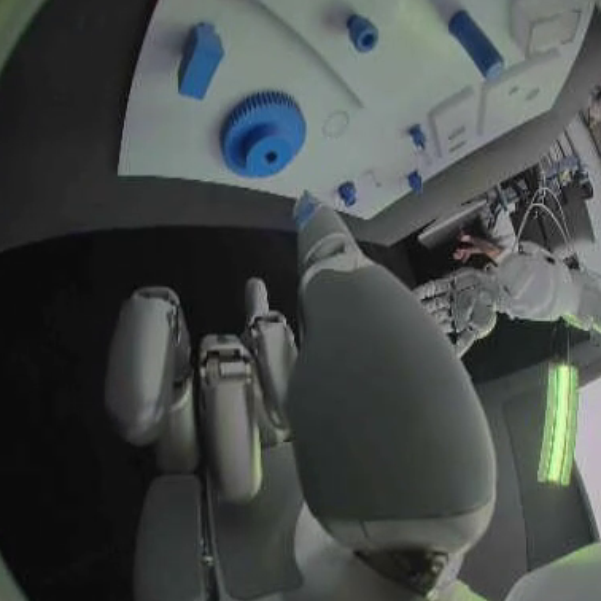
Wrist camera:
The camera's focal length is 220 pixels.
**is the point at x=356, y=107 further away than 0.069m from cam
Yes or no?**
yes

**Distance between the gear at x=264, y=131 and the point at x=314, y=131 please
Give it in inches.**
around 2.3in

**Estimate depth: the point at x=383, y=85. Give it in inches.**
around 5.0in

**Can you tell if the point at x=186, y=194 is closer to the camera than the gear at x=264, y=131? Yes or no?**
no

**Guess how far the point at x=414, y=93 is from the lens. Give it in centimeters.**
around 13.7cm

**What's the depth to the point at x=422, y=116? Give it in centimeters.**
around 17.0cm

